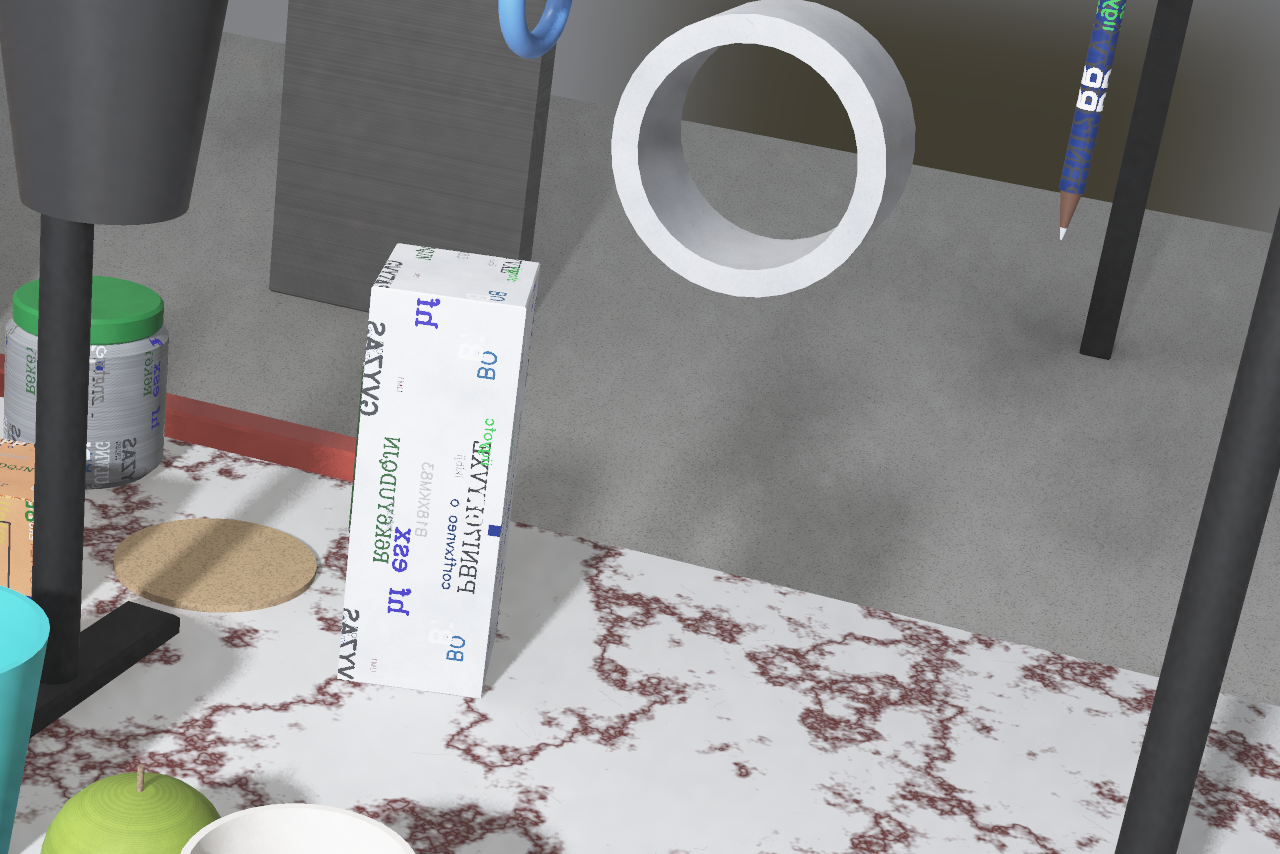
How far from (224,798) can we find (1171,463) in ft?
8.751

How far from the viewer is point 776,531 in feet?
9.176

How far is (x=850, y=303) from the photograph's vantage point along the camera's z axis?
3.901m

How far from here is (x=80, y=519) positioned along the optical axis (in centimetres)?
85.7

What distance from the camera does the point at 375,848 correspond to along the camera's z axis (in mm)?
678

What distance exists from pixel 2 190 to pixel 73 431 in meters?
3.213

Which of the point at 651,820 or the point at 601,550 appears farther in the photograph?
the point at 601,550

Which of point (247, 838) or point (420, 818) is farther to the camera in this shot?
point (420, 818)

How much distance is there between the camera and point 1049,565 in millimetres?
2813

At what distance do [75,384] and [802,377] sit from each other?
266.3 centimetres

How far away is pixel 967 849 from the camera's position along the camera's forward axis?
2.866 feet

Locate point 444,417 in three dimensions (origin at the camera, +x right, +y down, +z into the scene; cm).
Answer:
(-8.8, -0.4, 89.0)

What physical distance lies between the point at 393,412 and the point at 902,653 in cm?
32.1

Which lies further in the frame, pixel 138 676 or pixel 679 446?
pixel 679 446

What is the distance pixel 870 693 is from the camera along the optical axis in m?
0.999

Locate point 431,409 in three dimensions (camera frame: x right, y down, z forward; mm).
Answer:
(-94, -8, 889)

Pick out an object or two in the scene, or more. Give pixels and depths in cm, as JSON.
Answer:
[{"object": "box", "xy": [436, 468], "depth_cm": 89.9}]

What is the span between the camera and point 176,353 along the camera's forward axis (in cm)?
314.3
